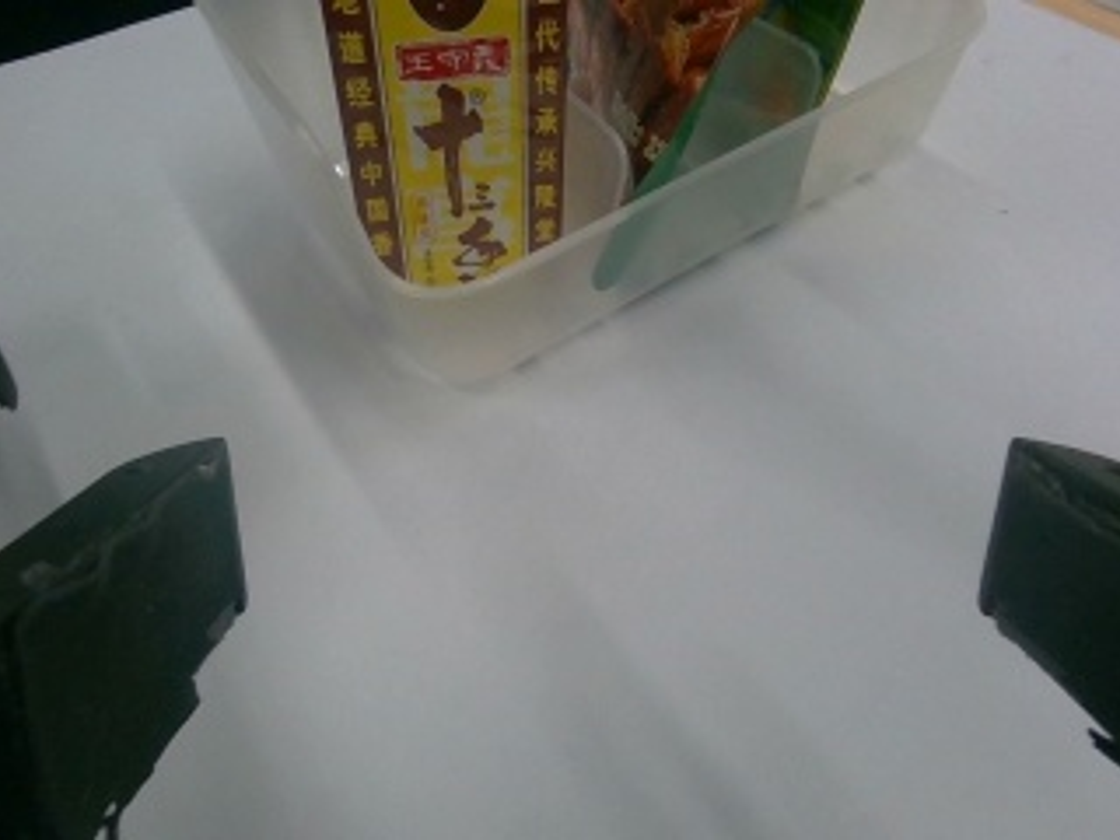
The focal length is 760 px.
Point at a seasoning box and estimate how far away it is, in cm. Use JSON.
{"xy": [449, 64], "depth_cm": 18.8}
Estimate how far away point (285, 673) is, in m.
0.19
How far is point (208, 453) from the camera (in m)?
0.08
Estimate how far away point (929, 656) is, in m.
0.18
